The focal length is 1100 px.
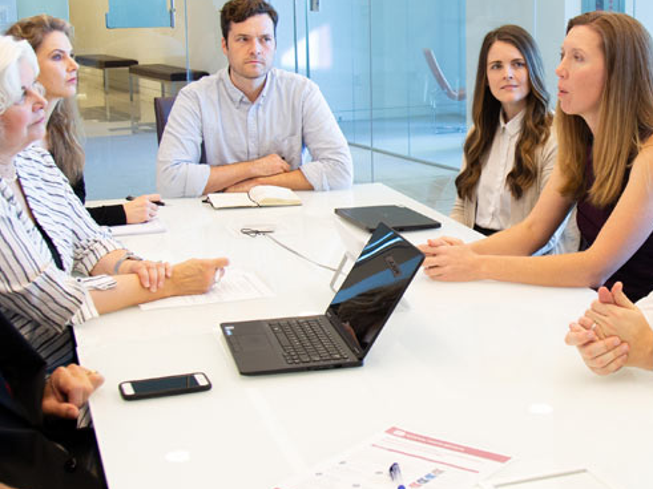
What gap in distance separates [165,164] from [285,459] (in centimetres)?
270

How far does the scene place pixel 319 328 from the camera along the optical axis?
237 cm

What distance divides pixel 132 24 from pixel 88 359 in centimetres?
426

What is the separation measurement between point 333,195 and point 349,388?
2.20 metres

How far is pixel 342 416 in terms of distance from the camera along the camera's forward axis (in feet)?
6.20

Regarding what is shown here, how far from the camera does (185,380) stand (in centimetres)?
208

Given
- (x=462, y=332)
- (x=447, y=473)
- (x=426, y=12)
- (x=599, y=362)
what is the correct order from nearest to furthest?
(x=447, y=473)
(x=599, y=362)
(x=462, y=332)
(x=426, y=12)

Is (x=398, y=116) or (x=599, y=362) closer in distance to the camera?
(x=599, y=362)

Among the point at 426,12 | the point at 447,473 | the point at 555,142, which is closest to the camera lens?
the point at 447,473

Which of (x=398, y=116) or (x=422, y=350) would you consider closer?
(x=422, y=350)

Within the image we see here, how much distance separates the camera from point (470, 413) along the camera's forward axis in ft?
6.10

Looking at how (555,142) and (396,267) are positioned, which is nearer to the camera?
(396,267)

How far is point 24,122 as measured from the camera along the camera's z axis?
2.67 meters

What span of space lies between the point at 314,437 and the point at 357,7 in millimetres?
5424

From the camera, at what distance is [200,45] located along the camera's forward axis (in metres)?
6.28

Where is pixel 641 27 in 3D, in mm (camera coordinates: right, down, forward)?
(900, -624, 3052)

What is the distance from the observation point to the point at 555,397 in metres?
1.90

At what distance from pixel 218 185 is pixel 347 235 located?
3.39 ft

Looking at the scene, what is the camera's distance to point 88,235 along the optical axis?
10.1ft

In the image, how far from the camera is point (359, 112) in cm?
717

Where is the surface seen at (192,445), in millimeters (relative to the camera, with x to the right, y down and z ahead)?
(-206, 316, 1801)

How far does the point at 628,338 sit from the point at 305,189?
250 cm

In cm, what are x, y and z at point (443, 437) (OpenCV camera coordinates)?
(19, 31, 176)
